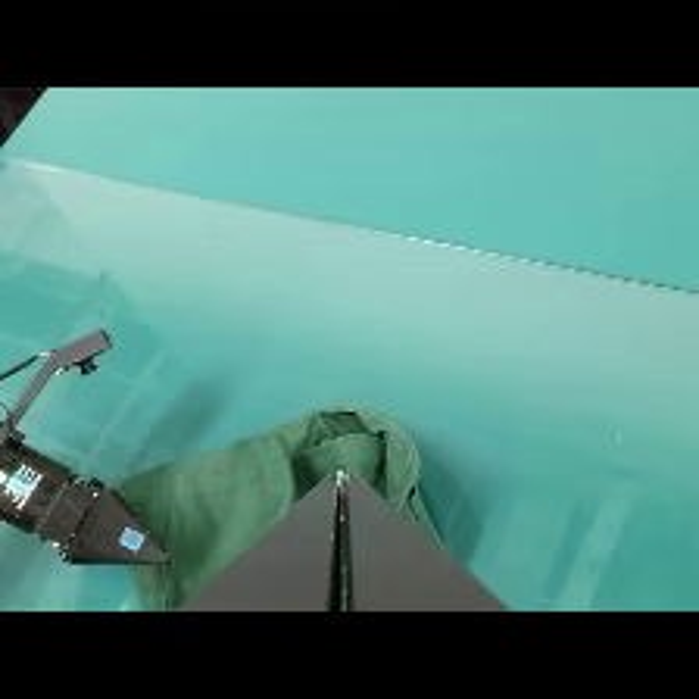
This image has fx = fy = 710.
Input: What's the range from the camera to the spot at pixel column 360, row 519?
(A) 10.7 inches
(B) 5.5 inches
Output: B
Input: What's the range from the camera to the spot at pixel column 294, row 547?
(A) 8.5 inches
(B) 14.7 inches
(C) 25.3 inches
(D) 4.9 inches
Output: D
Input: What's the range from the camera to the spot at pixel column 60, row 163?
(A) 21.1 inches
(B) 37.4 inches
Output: B
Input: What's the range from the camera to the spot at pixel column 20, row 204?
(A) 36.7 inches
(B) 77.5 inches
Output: A
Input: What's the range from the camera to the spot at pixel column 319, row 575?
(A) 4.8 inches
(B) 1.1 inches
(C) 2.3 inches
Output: A
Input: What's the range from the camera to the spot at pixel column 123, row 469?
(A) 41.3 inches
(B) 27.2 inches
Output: B
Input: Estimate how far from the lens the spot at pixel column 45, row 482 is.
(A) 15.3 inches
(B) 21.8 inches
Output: B
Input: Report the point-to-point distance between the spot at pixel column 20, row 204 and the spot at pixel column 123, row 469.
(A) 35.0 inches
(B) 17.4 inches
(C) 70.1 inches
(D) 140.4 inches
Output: B
